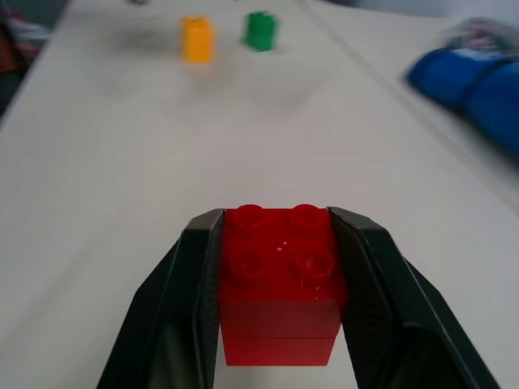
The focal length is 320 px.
> Is it the red cube at (279, 284) or the yellow-orange cube at (198, 39) that's farther from the camera?
The yellow-orange cube, it's more distant.
> Before I do anything, I need to know how wide the yellow-orange cube at (198, 39) is.
roughly 1.3 in
